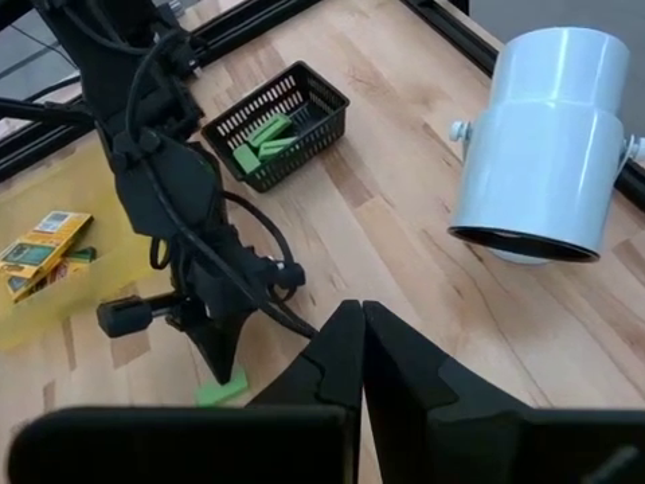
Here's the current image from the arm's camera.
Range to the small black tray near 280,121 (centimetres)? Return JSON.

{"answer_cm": 55.6}

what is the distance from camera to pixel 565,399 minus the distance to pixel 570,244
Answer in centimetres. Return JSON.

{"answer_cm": 6.6}

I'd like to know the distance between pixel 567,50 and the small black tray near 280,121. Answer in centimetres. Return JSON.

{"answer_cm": 34.6}

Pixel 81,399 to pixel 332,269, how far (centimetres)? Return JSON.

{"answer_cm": 30.3}

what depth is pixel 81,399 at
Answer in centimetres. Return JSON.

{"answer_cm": 46.0}

